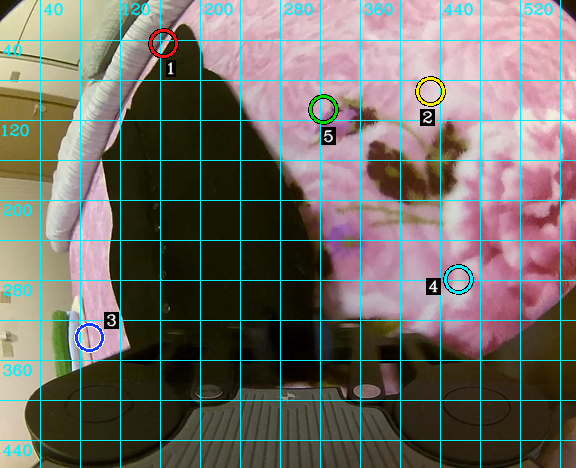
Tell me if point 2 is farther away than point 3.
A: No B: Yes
A
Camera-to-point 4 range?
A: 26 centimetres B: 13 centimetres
B
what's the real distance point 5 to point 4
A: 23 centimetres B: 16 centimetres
B
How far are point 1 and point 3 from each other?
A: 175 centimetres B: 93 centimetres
B
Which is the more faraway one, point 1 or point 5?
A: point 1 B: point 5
A
